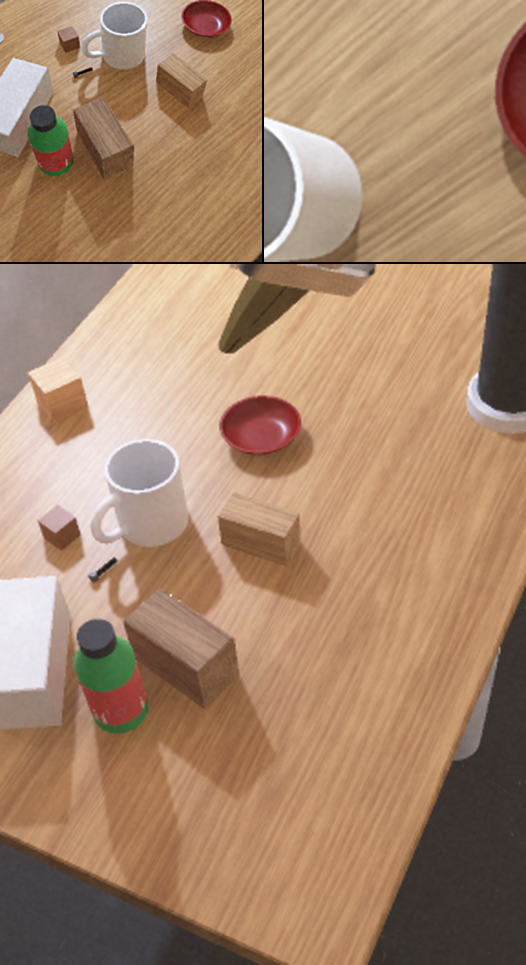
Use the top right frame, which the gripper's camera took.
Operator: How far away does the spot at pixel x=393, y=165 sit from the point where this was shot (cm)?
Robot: 34.3
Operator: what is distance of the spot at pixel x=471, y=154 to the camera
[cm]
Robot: 33.3
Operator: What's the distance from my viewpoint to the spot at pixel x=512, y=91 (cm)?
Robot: 31.9
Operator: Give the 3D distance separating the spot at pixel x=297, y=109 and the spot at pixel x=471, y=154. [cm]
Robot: 10.0
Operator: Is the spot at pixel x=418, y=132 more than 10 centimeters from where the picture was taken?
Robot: yes
